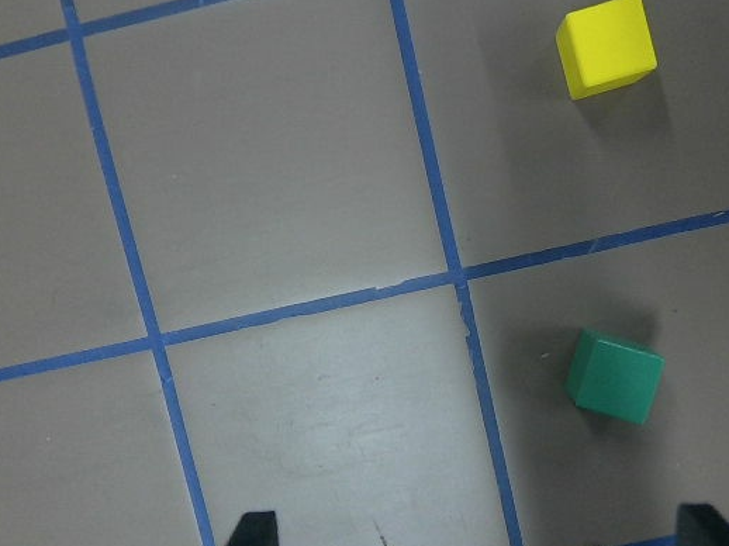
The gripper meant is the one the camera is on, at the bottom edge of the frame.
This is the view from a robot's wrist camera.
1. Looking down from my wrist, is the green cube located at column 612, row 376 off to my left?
no
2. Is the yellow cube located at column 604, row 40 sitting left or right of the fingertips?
From what I can see, right.
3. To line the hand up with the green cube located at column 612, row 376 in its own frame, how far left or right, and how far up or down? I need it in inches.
The in-plane displacement from the gripper axis to the green cube located at column 612, row 376 amounts to 4.7 in right and 1.4 in down.
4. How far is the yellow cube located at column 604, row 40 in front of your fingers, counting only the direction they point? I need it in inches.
11.2 in ahead.
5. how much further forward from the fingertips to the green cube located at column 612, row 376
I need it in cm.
29.0 cm or so.
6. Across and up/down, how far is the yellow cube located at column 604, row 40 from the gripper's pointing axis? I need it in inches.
Move the gripper 4.2 in right and 7.5 in up.
